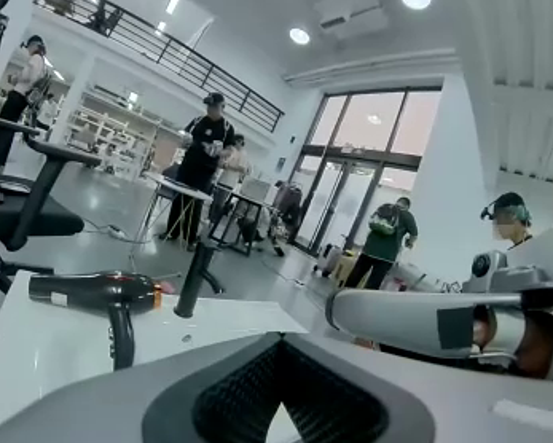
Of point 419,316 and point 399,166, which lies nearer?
point 419,316

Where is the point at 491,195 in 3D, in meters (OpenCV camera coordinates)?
(3.050, -0.369, 2.730)

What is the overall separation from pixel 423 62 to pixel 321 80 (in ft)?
8.781

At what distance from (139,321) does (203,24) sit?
21.588 feet

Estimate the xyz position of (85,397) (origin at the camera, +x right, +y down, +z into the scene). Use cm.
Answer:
(-5.6, 5.2, 5.0)

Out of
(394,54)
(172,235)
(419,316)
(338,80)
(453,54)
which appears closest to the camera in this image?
(419,316)

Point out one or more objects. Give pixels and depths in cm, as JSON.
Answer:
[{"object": "hair dryer", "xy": [91, 290], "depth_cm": 34.4}]

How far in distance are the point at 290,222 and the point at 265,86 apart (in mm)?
3743

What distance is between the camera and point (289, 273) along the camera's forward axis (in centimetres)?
319.7

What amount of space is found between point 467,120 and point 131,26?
6.751m

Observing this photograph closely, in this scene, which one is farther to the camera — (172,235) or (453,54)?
(453,54)

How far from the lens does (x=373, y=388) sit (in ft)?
0.205

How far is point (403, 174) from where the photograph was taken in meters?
4.262

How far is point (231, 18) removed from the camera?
466.5 centimetres

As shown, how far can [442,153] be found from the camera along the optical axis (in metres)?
3.401

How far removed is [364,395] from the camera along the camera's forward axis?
62 millimetres

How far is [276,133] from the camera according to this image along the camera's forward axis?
6.582 metres

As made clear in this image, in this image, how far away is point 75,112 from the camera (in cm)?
368.8
